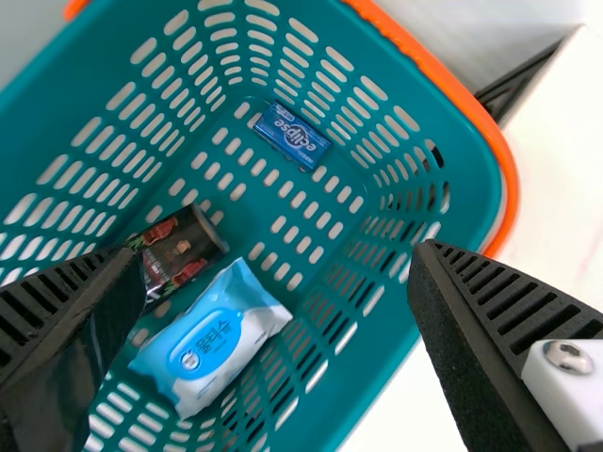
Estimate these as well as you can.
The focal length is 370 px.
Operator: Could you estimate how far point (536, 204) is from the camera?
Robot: It's about 286 mm away.
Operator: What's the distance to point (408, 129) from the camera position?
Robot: The camera is 286 mm from point (408, 129).
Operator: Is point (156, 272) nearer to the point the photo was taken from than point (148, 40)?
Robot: No.
